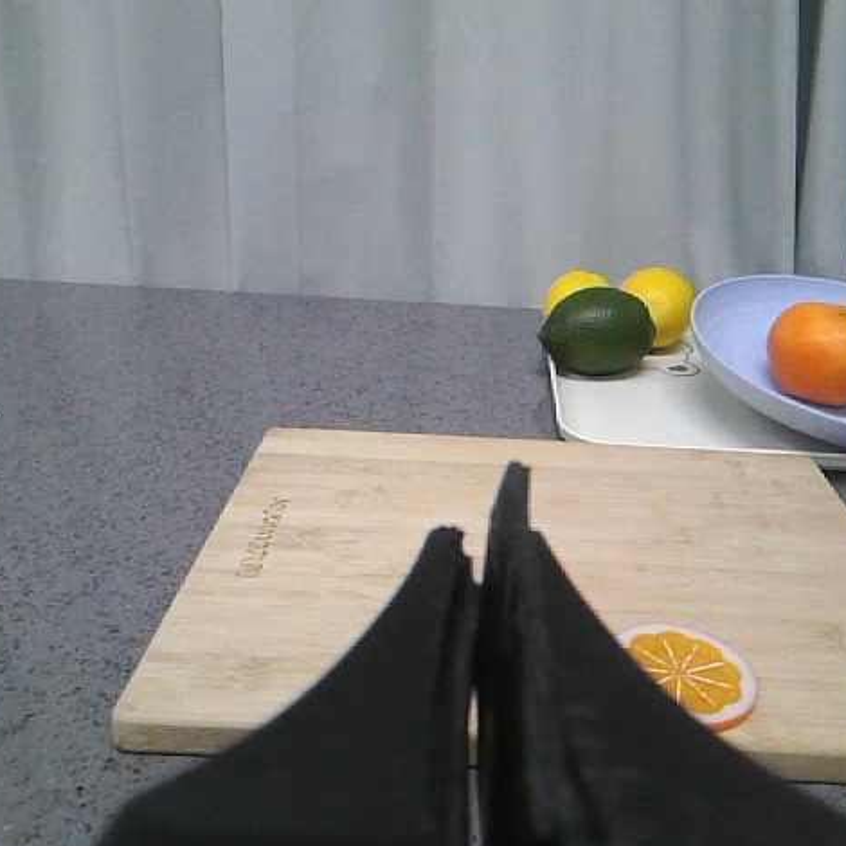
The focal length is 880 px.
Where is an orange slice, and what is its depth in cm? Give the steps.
Pixel: (692, 665)
Opposite edges: (646, 624), (748, 713)
Span in the image = sqrt((748 - 646)**2 + (713 - 624)**2) = 135 px
Physical span ~ 5.5 cm
Depth = focal length * physical span / span in the image = 880 * 5.5 / 135 = 35.9 cm
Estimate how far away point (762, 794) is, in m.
0.063
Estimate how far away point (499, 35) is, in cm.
75.1
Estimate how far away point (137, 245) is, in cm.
82.0
